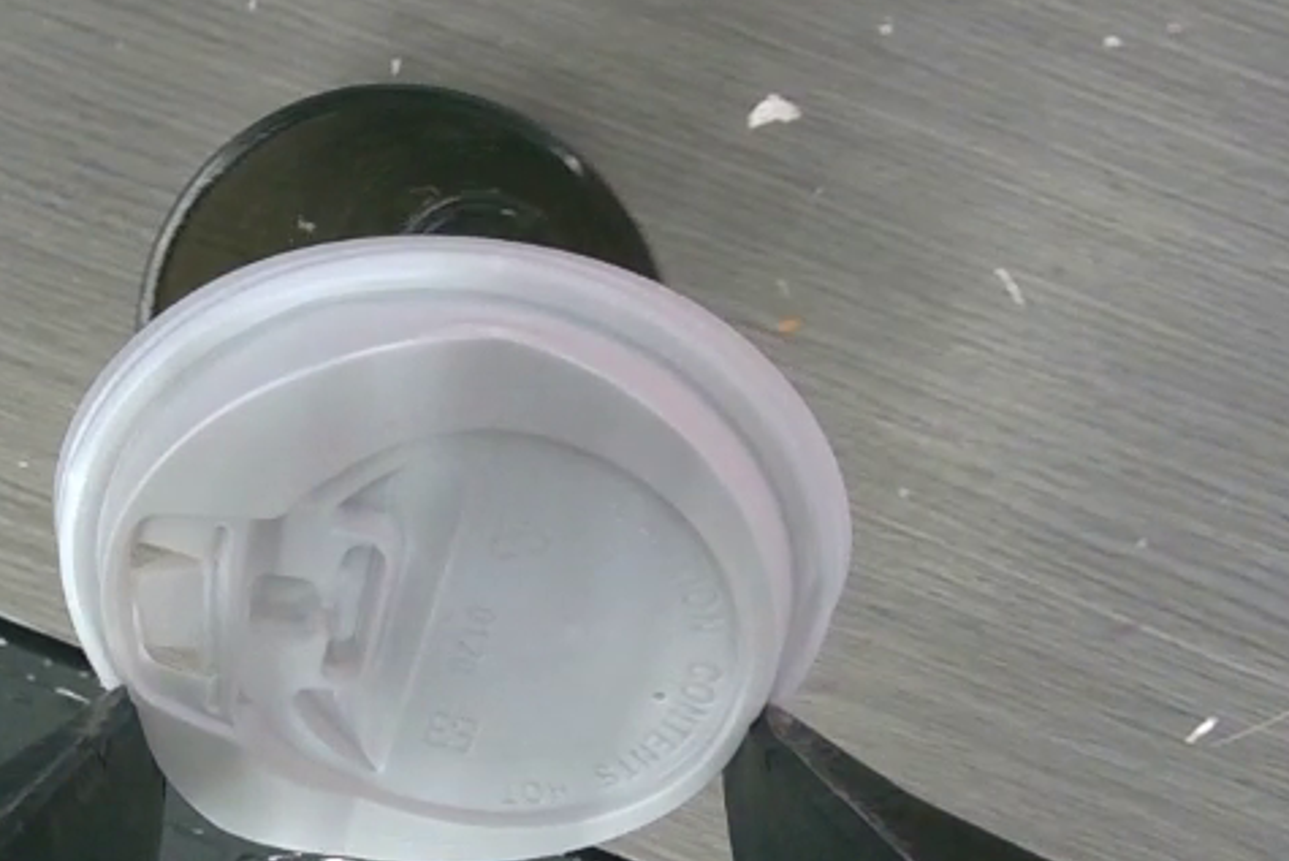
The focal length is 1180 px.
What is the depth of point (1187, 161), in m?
0.244
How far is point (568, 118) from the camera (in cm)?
25.9
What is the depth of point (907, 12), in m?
0.241
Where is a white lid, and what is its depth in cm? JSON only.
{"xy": [457, 525], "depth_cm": 12.4}
